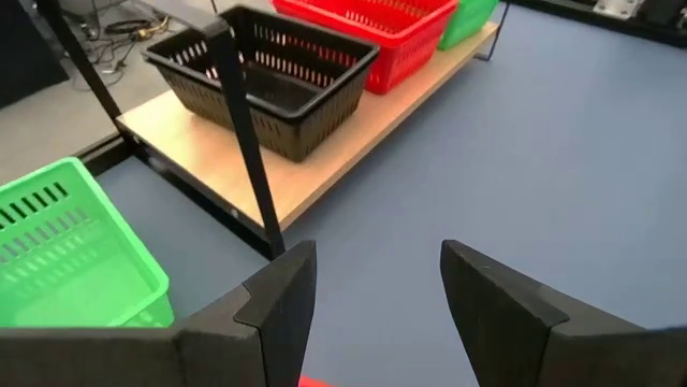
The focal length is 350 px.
Input: Which one's nearer, the spot at pixel (x=349, y=338) or the spot at pixel (x=520, y=204)?
1. the spot at pixel (x=520, y=204) 2. the spot at pixel (x=349, y=338)
Output: 2. the spot at pixel (x=349, y=338)
Input: Give me the depth of the spot at pixel (x=403, y=142).
1. 36.4cm 2. 18.8cm
Output: 1. 36.4cm
Input: So how far away from us is the spot at pixel (x=277, y=312) in this picture?
1. 1.5cm 2. 6.7cm 3. 3.1cm 4. 0.7cm
Output: 2. 6.7cm
Input: between the spot at pixel (x=571, y=131) and the spot at pixel (x=171, y=42) which is further from camera
1. the spot at pixel (x=571, y=131) 2. the spot at pixel (x=171, y=42)
Output: 1. the spot at pixel (x=571, y=131)
Input: How far does the camera sit from the spot at pixel (x=463, y=196)?
1. 15.5cm 2. 64.9cm 3. 31.8cm 4. 132.7cm
Output: 3. 31.8cm
Input: How far are the spot at pixel (x=171, y=42) and the spot at pixel (x=571, y=131) from each other?
1. 152.2cm 2. 78.9cm 3. 293.6cm 4. 40.9cm
Output: 4. 40.9cm
